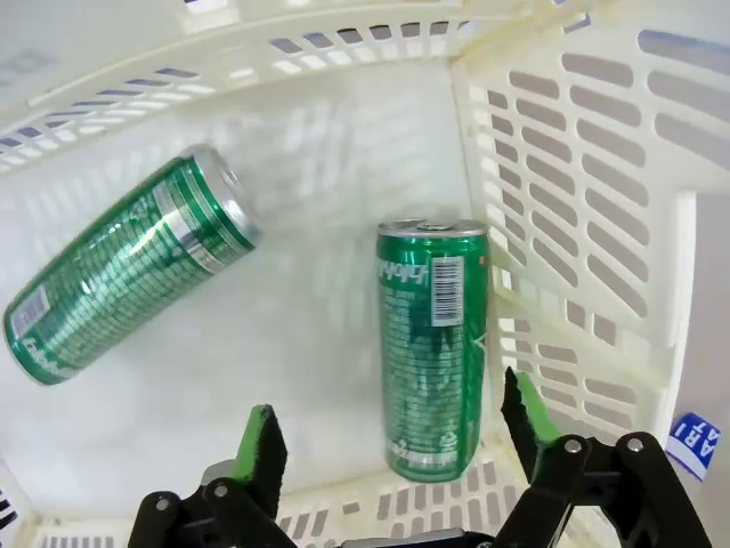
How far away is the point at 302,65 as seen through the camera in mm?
159

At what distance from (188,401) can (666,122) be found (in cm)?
24.4

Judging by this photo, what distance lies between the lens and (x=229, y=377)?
0.21 meters

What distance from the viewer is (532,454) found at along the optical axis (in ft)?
0.33

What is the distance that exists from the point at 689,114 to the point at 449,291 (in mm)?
116

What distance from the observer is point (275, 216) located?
7.70 inches

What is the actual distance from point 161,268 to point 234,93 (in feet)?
0.29

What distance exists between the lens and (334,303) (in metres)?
0.21

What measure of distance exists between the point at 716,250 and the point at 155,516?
16.22 inches

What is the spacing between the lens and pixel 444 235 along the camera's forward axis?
0.17 m

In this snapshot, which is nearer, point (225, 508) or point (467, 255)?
point (225, 508)

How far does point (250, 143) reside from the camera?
18.5cm

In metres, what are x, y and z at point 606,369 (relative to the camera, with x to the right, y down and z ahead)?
(0.087, 0.032, 0.130)

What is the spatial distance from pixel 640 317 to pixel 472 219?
117 millimetres

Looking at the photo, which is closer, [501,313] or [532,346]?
[532,346]

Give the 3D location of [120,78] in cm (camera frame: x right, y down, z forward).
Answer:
(-7.6, -6.3, 10.2)

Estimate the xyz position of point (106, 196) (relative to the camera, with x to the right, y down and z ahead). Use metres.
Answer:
(-0.130, -0.042, 0.177)

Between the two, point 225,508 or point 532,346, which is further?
point 532,346

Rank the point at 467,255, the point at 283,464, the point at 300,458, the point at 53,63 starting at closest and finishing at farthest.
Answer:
the point at 53,63 → the point at 283,464 → the point at 467,255 → the point at 300,458

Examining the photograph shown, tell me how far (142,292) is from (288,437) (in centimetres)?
12.0

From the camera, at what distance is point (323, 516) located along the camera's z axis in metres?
0.21

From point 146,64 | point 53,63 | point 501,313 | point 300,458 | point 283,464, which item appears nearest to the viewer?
point 53,63

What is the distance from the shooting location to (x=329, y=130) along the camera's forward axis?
0.19m
